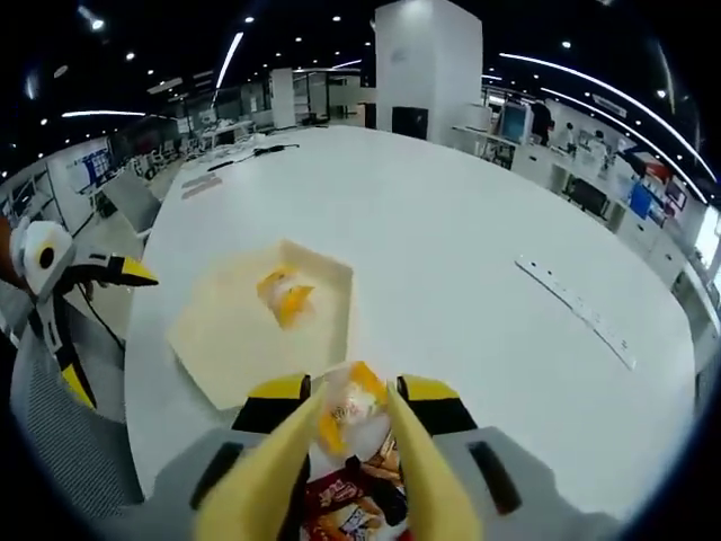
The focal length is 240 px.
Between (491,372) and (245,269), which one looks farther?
(245,269)

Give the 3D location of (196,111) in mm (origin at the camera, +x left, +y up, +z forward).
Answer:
(4149, 4217, 4011)

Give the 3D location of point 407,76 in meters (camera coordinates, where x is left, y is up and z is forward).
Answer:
(-0.613, 2.381, 2.083)

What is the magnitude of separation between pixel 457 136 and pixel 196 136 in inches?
240.48

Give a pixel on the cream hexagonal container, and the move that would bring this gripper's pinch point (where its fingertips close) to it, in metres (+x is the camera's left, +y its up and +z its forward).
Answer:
(220, 338), offset (0.162, -0.017, 0.098)

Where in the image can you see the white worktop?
(473, 248)

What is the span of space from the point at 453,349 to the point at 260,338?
0.656 feet

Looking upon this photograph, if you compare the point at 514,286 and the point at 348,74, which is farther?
the point at 348,74

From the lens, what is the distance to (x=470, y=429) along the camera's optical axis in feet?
0.19

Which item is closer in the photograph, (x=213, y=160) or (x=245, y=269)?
(x=245, y=269)

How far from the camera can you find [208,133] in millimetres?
3857

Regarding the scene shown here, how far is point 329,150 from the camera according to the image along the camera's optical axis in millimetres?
844

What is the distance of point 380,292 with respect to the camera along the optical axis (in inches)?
11.18

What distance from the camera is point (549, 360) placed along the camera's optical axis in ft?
0.64

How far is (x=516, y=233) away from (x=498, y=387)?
330 millimetres

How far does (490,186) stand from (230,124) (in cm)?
580.7

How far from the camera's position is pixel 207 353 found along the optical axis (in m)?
0.21

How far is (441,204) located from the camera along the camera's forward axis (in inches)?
18.29

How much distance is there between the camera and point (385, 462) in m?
0.13
